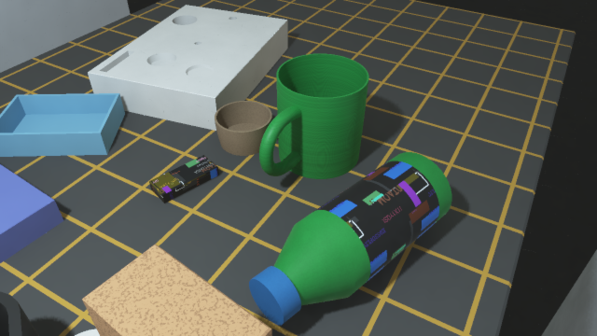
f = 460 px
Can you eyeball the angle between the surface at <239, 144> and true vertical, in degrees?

6

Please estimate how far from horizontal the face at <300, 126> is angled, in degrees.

90

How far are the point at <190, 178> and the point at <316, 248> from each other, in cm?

14.4

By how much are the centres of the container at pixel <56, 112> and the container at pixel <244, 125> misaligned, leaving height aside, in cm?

16.6

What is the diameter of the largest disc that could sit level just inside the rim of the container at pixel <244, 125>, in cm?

4.6

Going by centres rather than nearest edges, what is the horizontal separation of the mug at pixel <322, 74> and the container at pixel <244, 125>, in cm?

6.8

